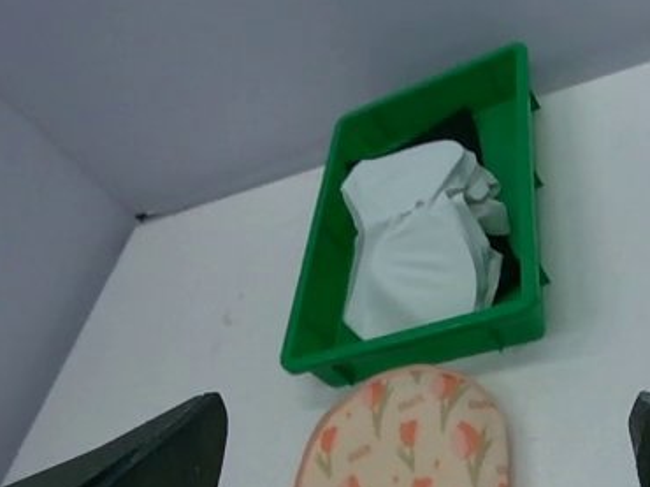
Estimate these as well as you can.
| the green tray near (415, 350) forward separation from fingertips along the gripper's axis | 0.27 metres |
